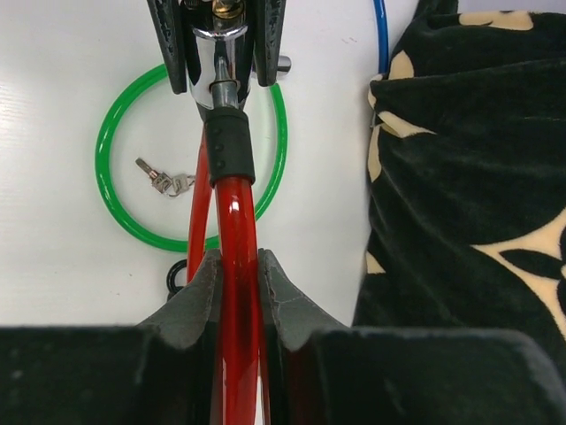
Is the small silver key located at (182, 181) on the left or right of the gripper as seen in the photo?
Left.
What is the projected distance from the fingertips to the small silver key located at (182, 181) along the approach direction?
About 7.5 in.
